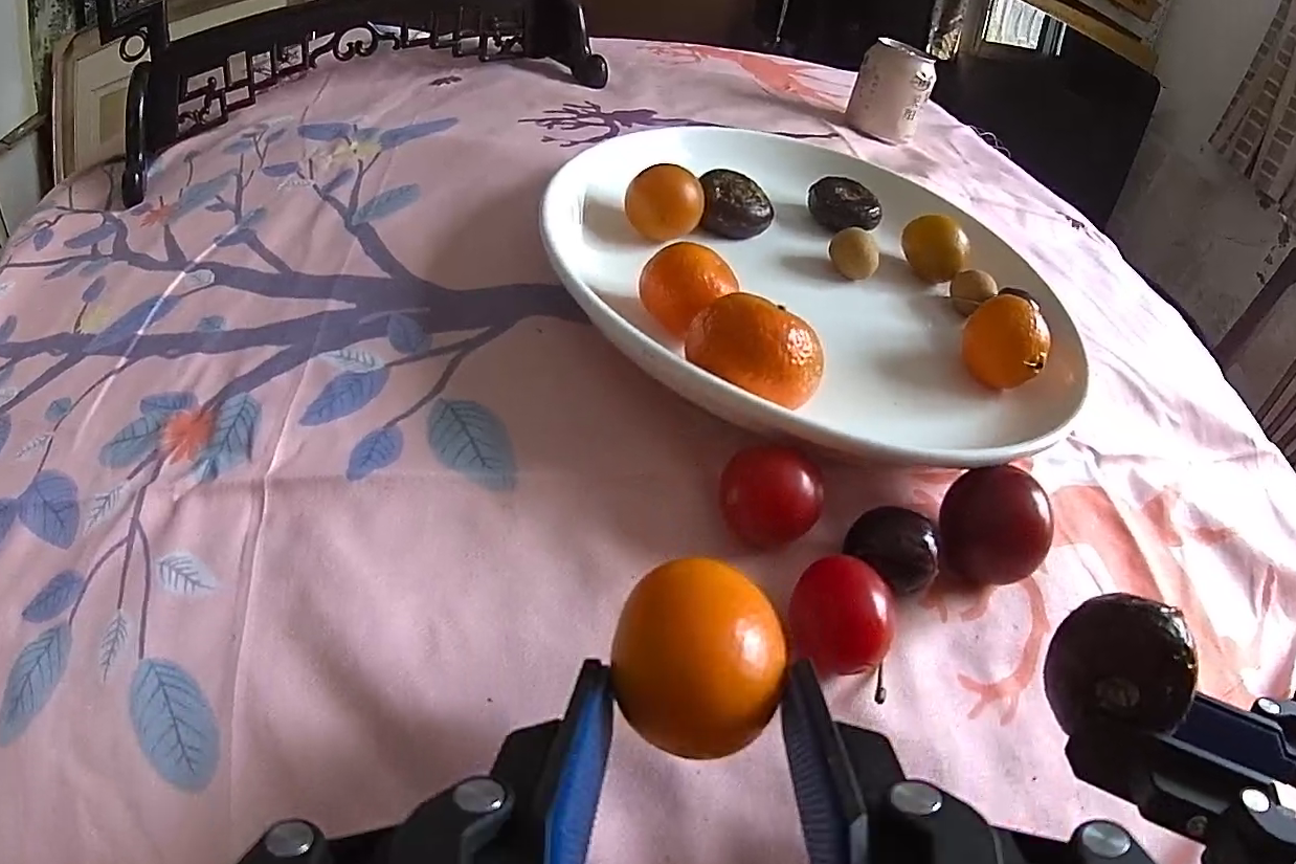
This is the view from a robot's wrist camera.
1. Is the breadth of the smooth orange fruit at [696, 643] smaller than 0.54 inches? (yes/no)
No
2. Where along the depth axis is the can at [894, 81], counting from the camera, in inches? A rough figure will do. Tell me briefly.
The camera is 17 inches from the can at [894, 81].
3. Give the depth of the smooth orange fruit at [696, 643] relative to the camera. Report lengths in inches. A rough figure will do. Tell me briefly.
It's roughly 4 inches from the lens.
